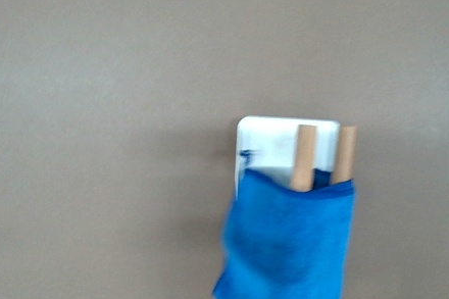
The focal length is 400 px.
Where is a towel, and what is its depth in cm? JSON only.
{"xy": [287, 270], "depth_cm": 30.5}
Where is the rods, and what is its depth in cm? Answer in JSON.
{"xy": [303, 157], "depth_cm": 30.1}
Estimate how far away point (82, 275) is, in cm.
42.0
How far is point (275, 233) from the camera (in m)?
0.313
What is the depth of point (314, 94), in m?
0.409
